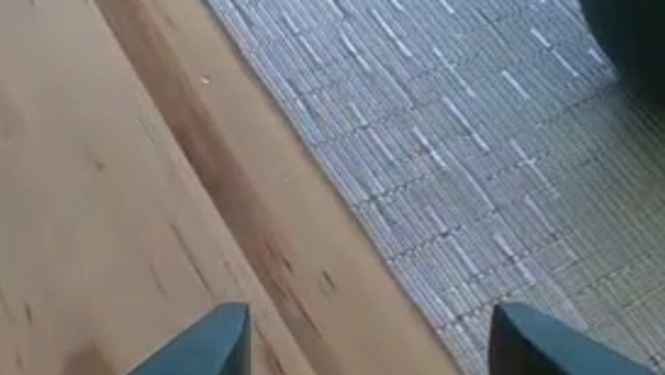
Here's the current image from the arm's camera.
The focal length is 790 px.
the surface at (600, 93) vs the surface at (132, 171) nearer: The surface at (132, 171).
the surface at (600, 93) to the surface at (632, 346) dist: 11.4 cm.
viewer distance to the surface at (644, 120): 32.9 cm.
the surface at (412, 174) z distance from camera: 29.9 cm.
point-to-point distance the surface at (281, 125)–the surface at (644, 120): 14.9 cm.
